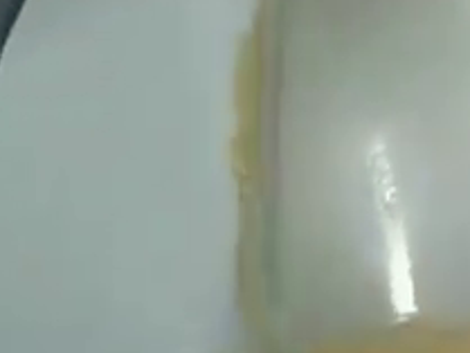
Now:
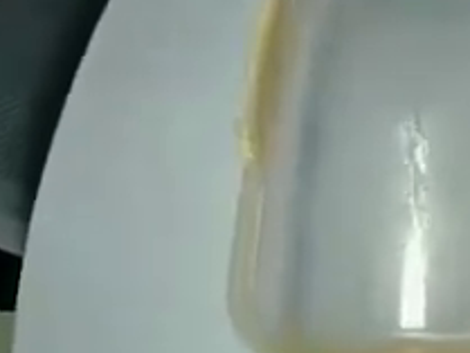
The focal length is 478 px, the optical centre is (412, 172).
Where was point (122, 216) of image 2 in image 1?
out of view
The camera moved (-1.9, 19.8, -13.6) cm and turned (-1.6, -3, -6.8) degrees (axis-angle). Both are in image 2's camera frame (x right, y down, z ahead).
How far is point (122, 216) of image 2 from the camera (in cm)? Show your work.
In image 1: out of view, so can't triangulate
Estimated depth: about 20.0 cm
